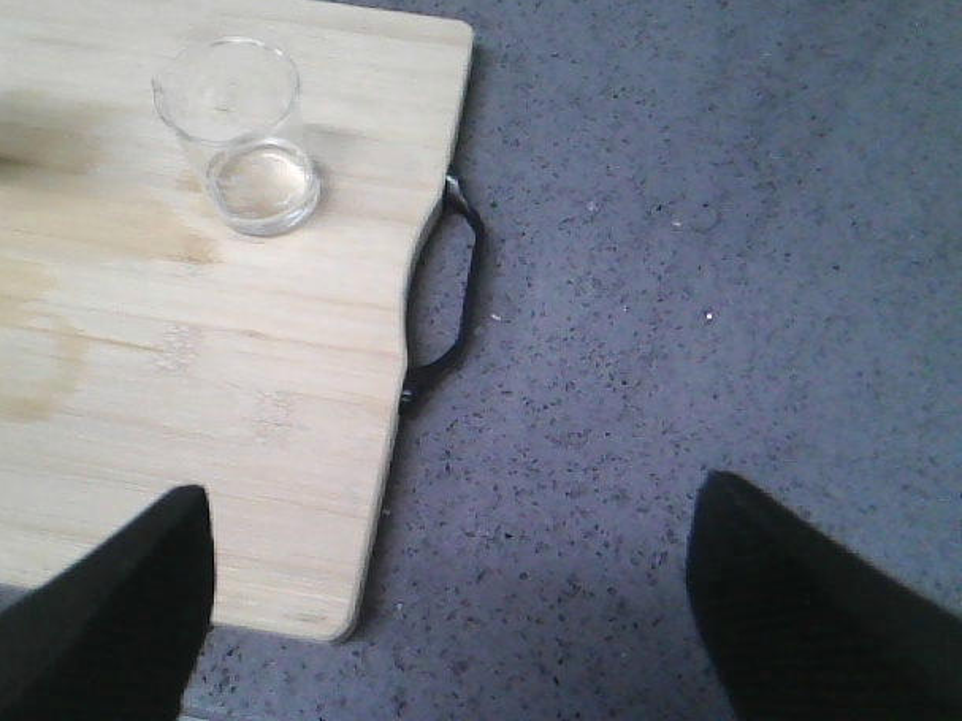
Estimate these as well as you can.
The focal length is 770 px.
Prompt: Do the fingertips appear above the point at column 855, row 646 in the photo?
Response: yes

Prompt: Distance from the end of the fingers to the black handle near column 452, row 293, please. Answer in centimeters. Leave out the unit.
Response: 21.0

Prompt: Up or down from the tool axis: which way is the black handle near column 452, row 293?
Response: down

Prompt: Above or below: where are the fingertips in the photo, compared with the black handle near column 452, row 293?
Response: below

